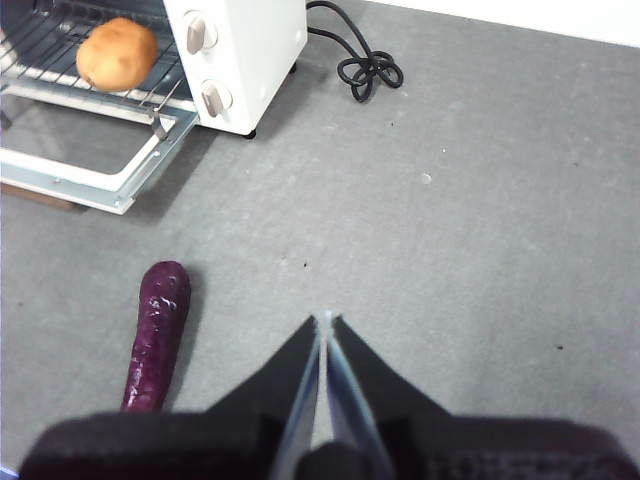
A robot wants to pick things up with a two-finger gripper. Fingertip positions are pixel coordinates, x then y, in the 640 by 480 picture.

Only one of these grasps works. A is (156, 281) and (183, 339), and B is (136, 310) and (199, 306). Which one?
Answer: B

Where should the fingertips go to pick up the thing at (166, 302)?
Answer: [[120, 329], [207, 335]]

